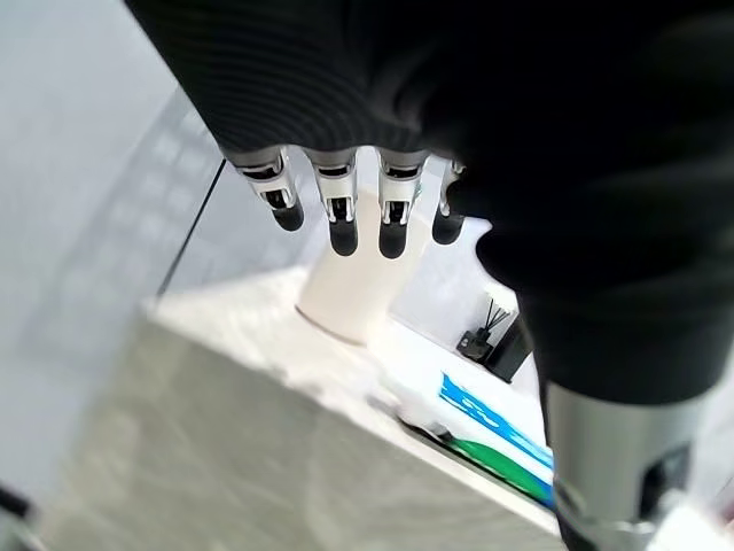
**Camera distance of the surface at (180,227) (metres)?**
0.615 m

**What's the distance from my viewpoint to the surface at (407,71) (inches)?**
2.1 in

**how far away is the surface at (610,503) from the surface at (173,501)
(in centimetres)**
23.2 cm

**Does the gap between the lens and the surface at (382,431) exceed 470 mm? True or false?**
False

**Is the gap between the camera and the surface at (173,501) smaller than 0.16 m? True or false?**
False

